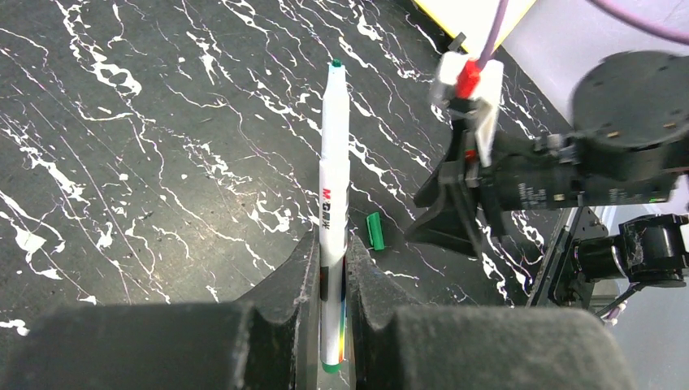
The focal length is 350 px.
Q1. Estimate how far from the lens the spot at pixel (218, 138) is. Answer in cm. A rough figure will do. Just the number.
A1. 35

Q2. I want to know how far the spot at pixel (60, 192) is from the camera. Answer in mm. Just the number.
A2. 277

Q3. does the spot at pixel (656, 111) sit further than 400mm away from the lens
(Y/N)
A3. N.

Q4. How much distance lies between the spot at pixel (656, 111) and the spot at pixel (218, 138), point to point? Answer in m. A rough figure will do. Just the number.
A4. 0.33

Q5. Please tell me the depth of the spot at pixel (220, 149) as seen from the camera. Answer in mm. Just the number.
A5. 345

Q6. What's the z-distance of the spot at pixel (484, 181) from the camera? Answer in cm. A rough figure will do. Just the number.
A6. 26

